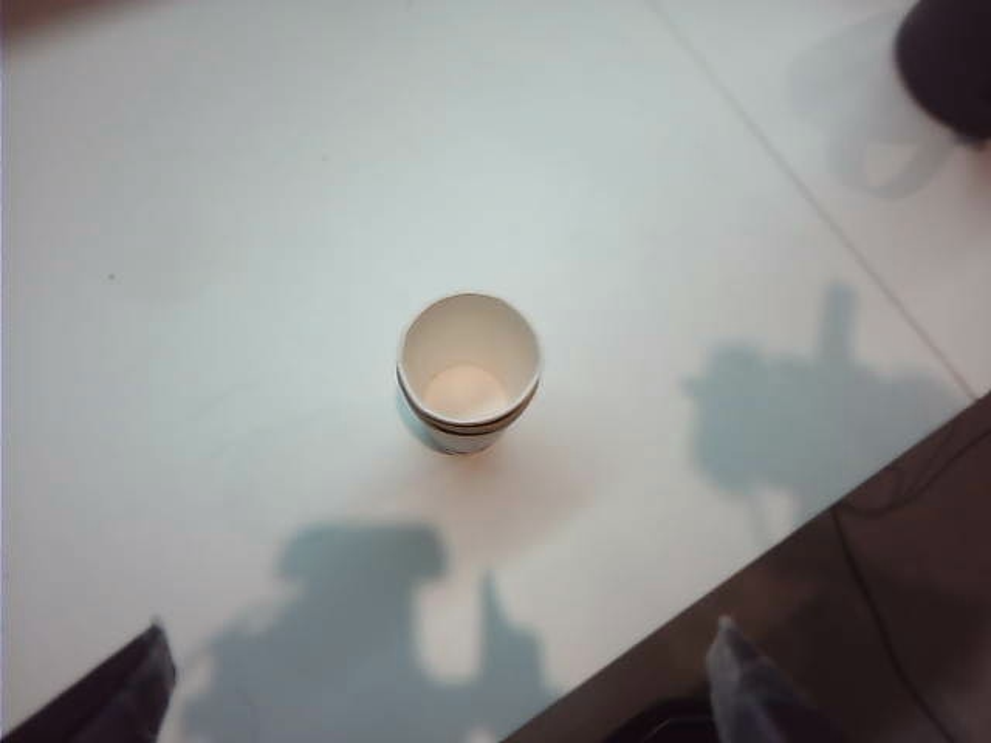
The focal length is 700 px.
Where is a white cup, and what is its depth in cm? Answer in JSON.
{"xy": [469, 352], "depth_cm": 42.1}
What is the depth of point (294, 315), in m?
0.48
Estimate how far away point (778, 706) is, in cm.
8.1
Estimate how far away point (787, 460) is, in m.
0.47
